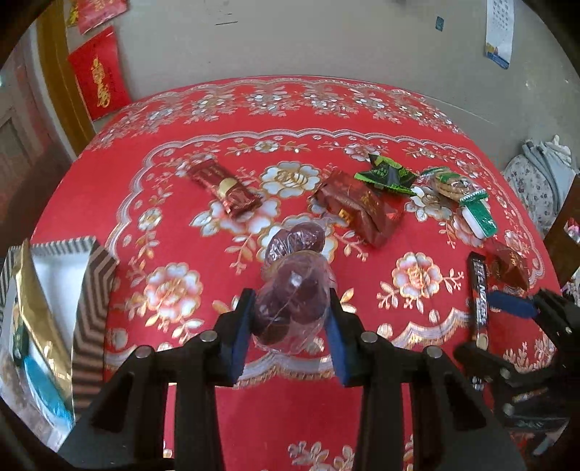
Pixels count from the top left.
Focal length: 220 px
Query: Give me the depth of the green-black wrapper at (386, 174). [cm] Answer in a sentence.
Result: The green-black wrapper at (386, 174) is at a depth of 19.3 cm.
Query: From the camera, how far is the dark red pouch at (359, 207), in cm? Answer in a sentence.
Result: The z-distance from the camera to the dark red pouch at (359, 207) is 17.2 cm.
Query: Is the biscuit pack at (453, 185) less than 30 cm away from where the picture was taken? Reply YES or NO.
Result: YES.
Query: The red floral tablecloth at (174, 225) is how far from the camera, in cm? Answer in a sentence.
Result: The red floral tablecloth at (174, 225) is at a depth of 18.0 cm.
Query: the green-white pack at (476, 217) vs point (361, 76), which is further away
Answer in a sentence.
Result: Of the green-white pack at (476, 217) and point (361, 76), the one farther from the camera is point (361, 76).
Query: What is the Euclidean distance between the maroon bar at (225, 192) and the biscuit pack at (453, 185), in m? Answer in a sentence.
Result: Measured in 3D, the distance from the maroon bar at (225, 192) to the biscuit pack at (453, 185) is 0.237 m.
